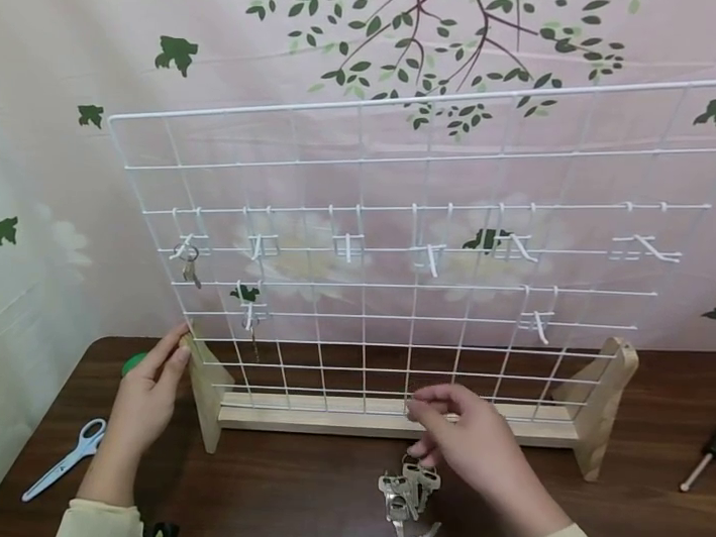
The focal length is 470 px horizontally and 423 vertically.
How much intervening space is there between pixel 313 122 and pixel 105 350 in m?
0.59

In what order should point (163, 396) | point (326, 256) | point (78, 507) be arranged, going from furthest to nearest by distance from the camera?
point (326, 256)
point (163, 396)
point (78, 507)

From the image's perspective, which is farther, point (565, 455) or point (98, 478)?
point (565, 455)

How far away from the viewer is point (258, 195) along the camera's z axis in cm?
52.6

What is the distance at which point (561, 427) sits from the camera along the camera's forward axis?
62.3 cm

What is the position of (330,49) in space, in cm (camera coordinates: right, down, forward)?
(-2.4, -21.6, 40.9)

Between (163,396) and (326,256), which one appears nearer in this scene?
(163,396)

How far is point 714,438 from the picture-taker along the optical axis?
25.31 inches

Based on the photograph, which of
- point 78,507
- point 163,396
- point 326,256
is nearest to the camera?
point 78,507

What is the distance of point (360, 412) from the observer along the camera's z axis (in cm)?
61.9

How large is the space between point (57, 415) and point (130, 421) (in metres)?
0.30

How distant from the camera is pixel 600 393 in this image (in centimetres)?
55.2

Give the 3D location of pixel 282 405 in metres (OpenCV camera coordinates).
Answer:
(-0.101, 0.202, 0.617)

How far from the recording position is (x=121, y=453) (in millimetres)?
425

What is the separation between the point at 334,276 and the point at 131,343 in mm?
450

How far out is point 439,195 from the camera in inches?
20.33

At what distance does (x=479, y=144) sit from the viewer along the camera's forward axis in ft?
1.56

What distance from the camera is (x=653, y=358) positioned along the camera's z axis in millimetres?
737

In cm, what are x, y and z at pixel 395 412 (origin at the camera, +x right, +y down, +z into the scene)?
(4.5, 20.3, 61.8)

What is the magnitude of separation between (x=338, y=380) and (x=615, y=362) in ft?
1.07

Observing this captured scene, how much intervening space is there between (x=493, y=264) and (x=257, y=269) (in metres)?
0.31

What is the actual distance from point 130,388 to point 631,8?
58.4 cm
